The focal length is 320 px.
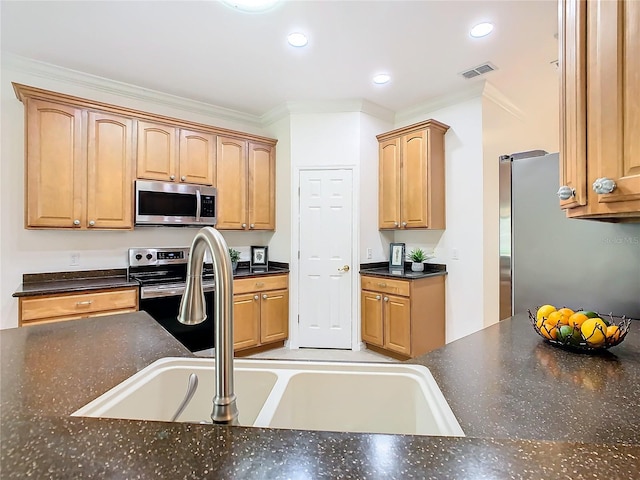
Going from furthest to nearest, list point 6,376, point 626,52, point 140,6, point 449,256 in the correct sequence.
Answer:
point 449,256 → point 140,6 → point 6,376 → point 626,52

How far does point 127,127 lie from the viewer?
117 inches

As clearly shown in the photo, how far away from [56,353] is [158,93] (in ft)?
10.0

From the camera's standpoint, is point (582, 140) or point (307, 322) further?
point (307, 322)

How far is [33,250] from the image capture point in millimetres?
2775

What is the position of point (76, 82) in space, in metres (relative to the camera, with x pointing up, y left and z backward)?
(1.46, 2.25, -2.98)

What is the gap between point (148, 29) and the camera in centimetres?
235

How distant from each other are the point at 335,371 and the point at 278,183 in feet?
10.3

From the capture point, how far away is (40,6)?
83.0 inches

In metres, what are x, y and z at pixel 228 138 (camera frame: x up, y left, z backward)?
(1.12, 1.01, -3.56)

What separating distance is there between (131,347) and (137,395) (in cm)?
34

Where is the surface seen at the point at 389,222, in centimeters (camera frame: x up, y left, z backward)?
(20, -80, -372)

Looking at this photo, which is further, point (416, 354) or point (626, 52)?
point (416, 354)

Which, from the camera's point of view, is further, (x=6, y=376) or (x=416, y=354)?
(x=416, y=354)

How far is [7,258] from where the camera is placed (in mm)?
2672

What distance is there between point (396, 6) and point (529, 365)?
223 cm

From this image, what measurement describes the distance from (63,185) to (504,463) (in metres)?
3.36

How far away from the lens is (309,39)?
8.13ft

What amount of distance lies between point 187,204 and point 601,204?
3178 millimetres

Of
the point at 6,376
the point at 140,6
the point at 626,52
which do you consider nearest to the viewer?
the point at 626,52

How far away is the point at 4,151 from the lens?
269 cm

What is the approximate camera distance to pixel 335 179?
3.68 meters

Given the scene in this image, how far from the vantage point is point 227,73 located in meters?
2.98
